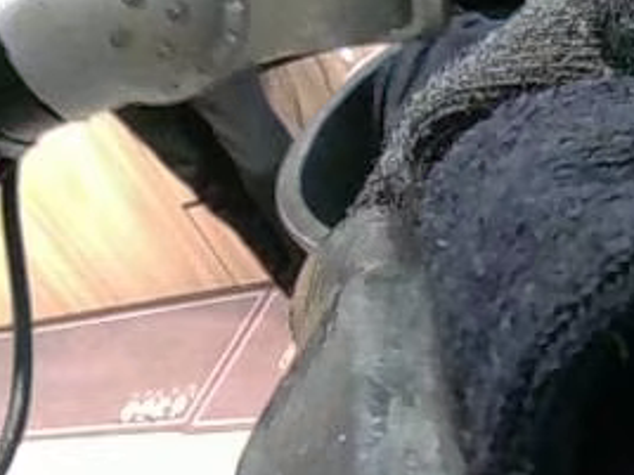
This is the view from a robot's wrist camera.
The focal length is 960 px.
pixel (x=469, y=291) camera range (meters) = 0.060
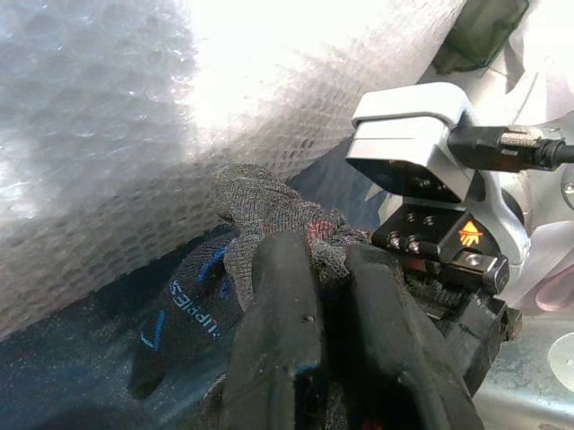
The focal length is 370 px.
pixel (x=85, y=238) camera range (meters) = 0.145
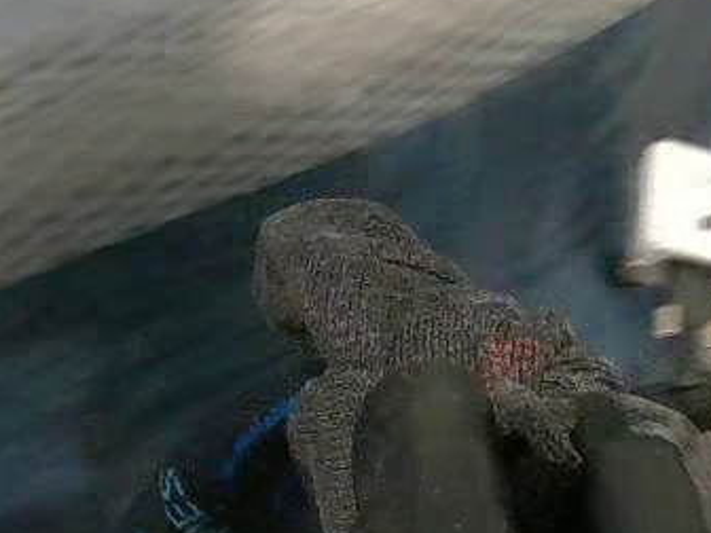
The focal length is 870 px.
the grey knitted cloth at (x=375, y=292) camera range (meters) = 0.117
